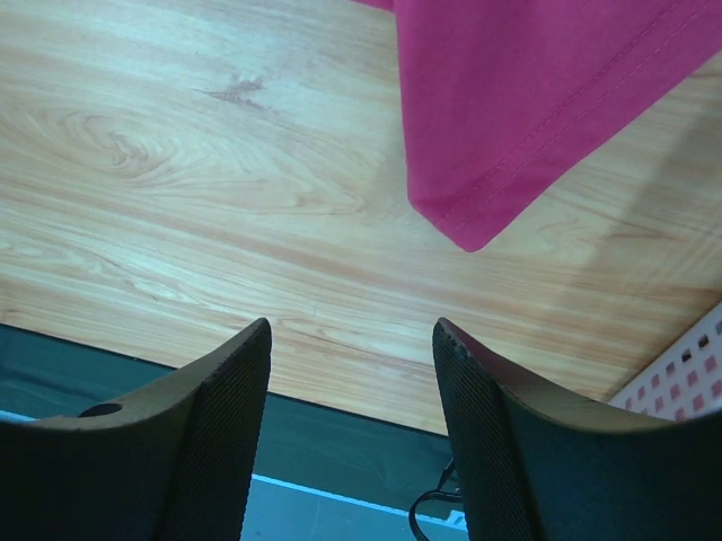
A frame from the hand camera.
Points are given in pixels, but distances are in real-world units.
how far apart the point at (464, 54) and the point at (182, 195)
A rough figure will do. 142 mm
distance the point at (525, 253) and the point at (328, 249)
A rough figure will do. 94 mm
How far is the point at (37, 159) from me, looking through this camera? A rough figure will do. 212 mm
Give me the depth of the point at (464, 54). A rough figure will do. 152 mm
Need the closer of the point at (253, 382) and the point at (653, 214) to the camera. The point at (253, 382)
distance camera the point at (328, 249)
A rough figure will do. 219 mm
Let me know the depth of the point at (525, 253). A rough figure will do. 203 mm
